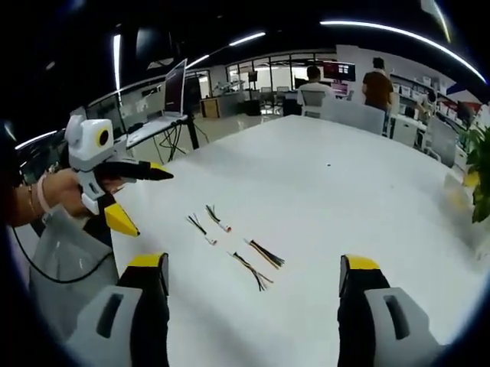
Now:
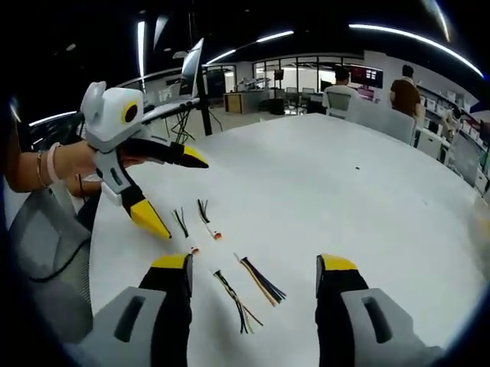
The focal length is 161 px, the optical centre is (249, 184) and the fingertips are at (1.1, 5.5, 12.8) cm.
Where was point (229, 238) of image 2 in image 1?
[237, 228]
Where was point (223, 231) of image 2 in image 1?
[231, 225]
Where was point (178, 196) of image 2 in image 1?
[188, 204]
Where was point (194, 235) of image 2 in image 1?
[211, 232]
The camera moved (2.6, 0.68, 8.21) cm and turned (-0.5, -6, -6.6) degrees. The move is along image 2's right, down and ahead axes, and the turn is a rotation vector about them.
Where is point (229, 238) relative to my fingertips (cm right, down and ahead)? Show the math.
Match in image 1: (237, 228)
Lens distortion: small
With the camera's turn undone = (237, 228) rotated by (0.5, 6, 6.6) degrees = (249, 226)
Disparity in x = 249 − 229 = 20 px
Pixels from centre = 249 − 249 = 0 px
Depth = (focal length × move right − pixels from centre × move ahead) ÷ disparity = (161 × 2.6 − 0 × 8.21) ÷ 20 = (418.6 − 0) ÷ 20 = 418.6 ÷ 20 = 20.9 cm
Right of the camera ≈ -2.7 cm
Down from the camera ≈ 7.3 cm
Offset = (right, down, depth) − fingertips = (-2.7, 7.3, 20.9) − (1.1, 5.5, 12.8) = (-3.8, 1.8, 8.1) cm
Between the fingers? no
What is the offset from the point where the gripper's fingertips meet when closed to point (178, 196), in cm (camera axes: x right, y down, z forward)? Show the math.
Match in image 1: (188, 204)
Lens distortion: small
With the camera's turn undone = (188, 204) rotated by (0.5, 6, 6.6) degrees = (205, 196)
Disparity in x = 205 − 178 = 27 px
Pixels from centre = 205 − 249 = -44 px
Depth = (focal length × move right − pixels from centre × move ahead) ÷ disparity = (161 × 2.6 − (-44) × 8.21) ÷ 27 = (418.6 − (-361.24)) ÷ 27 = 779.84 ÷ 27 = 28.9 cm
Right of the camera ≈ -13.6 cm
Down from the camera ≈ 2.3 cm
Offset = (right, down, depth) − fingertips = (-13.6, 2.3, 28.9) − (1.1, 5.5, 12.8) = (-14.7, -3.2, 16.1) cm
Between the fingers? no
